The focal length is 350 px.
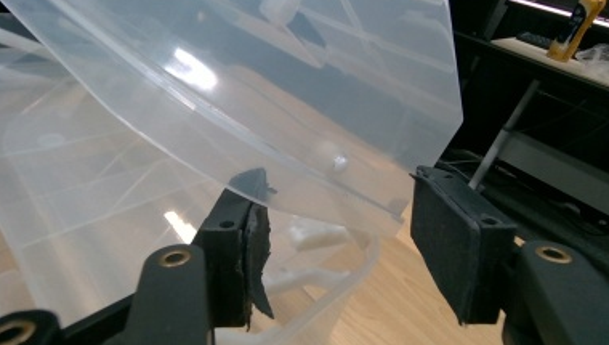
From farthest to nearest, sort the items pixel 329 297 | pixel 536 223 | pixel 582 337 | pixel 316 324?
pixel 536 223
pixel 316 324
pixel 329 297
pixel 582 337

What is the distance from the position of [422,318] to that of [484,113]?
181.9cm

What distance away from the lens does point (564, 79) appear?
871mm

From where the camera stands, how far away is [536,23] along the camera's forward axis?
1367 millimetres

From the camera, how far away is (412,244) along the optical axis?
1.231 feet

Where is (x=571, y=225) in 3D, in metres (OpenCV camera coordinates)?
(1.306, 0.259, 1.666)

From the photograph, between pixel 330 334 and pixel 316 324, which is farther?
pixel 330 334

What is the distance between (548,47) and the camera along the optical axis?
1167mm

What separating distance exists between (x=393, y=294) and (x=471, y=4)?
1.573 m

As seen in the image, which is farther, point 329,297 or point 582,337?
point 329,297

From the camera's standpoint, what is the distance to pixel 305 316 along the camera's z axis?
0.172 metres

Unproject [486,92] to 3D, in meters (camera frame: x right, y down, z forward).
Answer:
(0.950, -0.418, 1.783)

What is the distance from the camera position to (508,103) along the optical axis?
1.742m

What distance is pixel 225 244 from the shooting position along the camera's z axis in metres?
0.074

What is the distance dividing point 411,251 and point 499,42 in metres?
0.989

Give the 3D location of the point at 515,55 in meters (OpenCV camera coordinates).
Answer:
(0.582, -0.323, 0.938)

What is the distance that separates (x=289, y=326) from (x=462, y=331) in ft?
0.683

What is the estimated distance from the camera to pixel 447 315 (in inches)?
12.18

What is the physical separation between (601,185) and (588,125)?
31.4 cm

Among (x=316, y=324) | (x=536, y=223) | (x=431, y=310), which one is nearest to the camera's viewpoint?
(x=316, y=324)

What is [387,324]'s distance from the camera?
0.951 ft

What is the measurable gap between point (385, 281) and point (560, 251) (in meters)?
0.275

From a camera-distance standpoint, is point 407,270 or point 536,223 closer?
point 407,270
